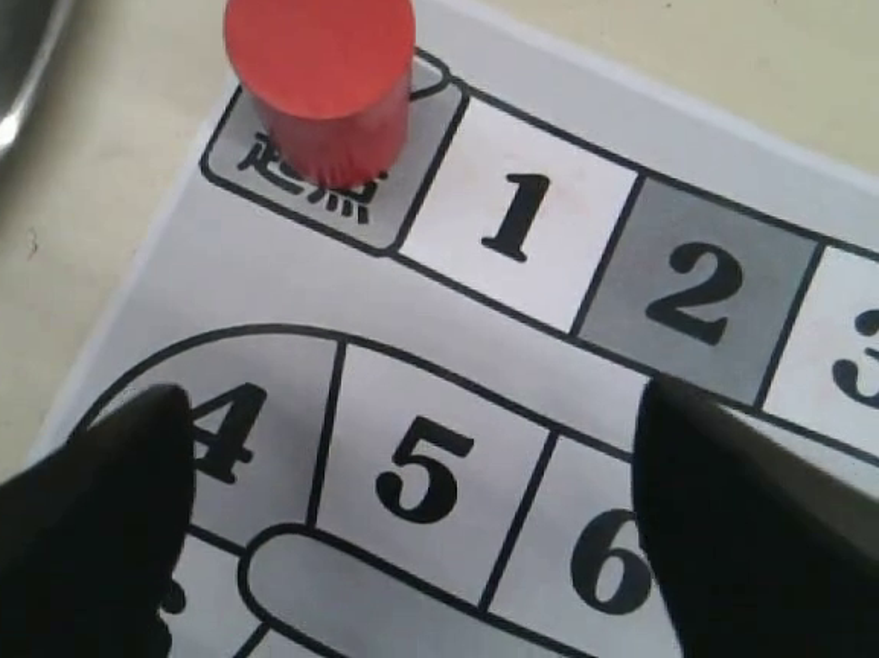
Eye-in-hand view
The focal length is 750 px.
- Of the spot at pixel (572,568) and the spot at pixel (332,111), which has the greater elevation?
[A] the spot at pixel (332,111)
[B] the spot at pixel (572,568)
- [A] the spot at pixel (332,111)
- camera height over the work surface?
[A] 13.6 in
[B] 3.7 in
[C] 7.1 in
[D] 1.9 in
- [C] 7.1 in
